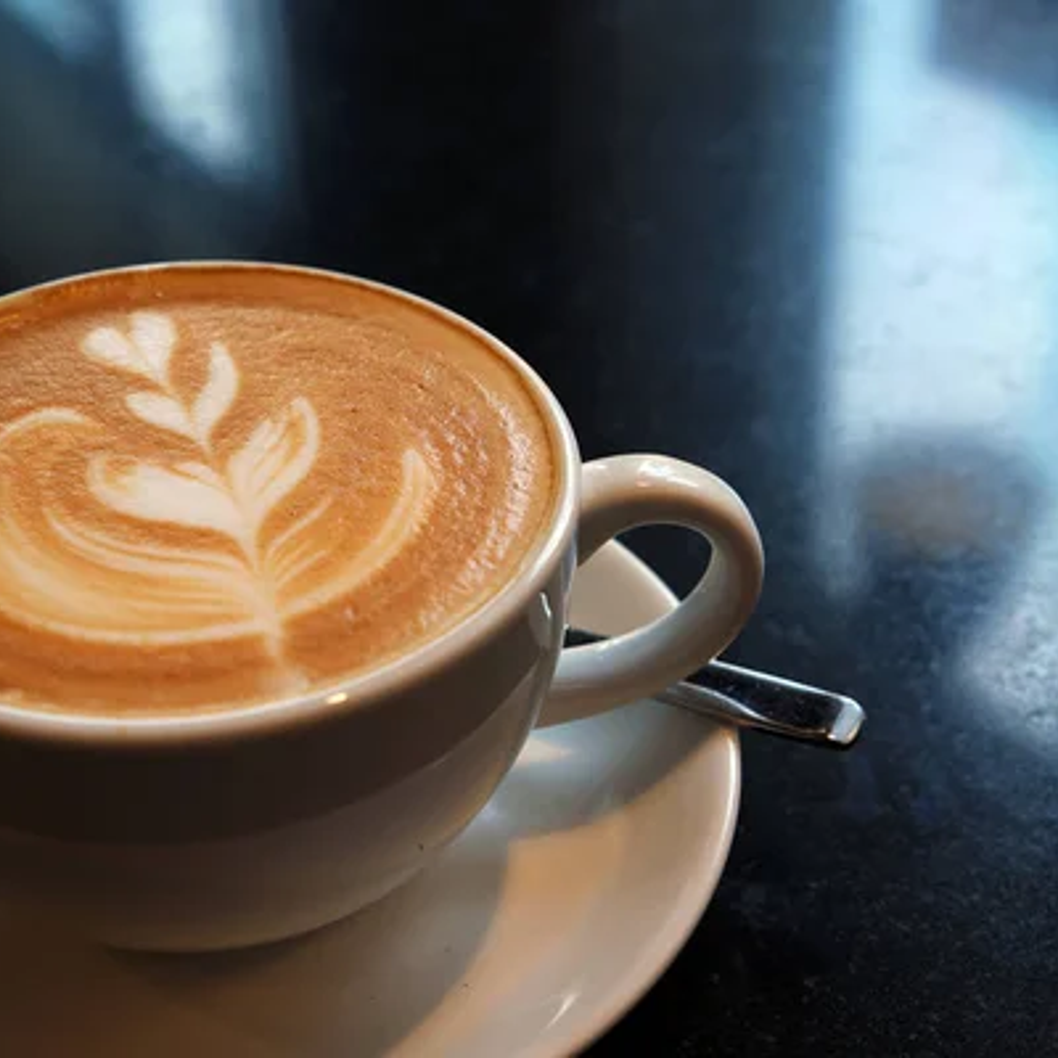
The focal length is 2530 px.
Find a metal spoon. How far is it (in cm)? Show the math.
Location: (760, 702)
Edge pixels: (567, 644), (858, 728)
Apparent size = √((858 - 567)² + (728 - 644)²) = 303 px
Real size ≈ 4.4 cm
Distance from the camera = focal length · real size / apparent size = 2530 · 4.4 / 303 = 36.7 cm
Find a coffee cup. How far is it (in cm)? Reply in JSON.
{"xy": [186, 596], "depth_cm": 31.4}
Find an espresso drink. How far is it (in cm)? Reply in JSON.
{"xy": [173, 493], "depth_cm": 33.2}
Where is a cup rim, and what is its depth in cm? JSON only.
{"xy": [178, 720], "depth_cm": 29.1}
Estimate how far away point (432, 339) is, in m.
0.361
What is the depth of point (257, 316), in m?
0.370
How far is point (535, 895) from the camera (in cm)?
34.6
